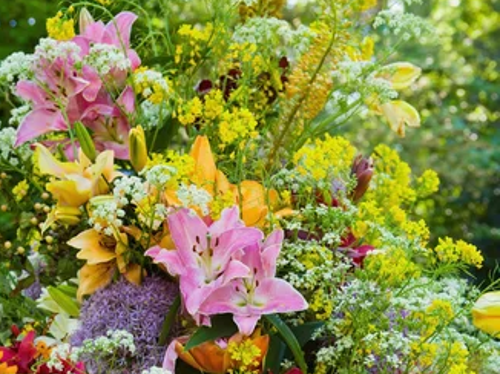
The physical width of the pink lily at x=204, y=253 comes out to 0.13 m.
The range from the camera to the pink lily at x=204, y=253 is 2.07 m.
